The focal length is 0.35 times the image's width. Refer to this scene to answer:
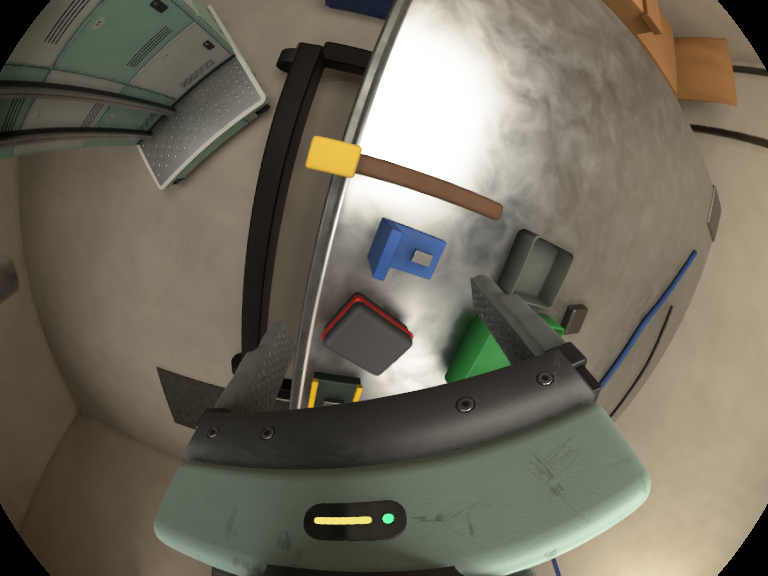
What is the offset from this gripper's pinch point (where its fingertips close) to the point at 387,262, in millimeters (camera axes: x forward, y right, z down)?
(89, 7, -39)

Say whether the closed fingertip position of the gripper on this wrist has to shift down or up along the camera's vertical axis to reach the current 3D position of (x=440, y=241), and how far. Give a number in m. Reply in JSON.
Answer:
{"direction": "up", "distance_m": 0.069}

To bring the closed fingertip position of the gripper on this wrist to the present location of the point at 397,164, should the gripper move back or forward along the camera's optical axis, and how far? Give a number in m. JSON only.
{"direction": "forward", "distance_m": 0.100}

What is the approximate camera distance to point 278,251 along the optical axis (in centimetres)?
111.8

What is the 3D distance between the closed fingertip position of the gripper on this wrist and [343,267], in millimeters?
163

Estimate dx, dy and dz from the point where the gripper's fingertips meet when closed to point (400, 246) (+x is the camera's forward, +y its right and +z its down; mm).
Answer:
(139, 22, -61)

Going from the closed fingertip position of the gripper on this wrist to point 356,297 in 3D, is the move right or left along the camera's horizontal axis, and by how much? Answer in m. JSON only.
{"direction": "left", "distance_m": 0.027}

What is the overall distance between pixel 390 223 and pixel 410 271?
71 mm

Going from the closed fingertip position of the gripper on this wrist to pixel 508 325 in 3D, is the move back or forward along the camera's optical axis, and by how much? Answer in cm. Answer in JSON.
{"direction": "back", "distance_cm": 5.4}

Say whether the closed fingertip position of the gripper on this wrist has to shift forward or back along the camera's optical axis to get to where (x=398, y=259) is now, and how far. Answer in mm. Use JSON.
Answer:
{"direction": "forward", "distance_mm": 145}

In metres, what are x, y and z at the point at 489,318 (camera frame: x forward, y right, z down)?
(0.121, 0.051, 0.015)

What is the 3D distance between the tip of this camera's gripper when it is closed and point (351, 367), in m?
0.242

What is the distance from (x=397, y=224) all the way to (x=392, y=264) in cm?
4.6

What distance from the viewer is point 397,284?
0.324m

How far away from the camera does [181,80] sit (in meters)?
0.513

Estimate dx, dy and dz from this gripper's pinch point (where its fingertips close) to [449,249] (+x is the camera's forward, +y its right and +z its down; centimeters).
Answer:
(16.2, 8.3, -6.2)

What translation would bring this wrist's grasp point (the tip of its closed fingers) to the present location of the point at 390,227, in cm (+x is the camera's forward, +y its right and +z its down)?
(8.4, 0.9, -7.0)

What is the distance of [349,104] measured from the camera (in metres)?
0.899

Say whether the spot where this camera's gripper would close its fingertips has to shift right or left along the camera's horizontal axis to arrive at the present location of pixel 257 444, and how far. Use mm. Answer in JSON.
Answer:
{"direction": "left", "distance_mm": 29}

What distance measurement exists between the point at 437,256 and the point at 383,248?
9.1 centimetres
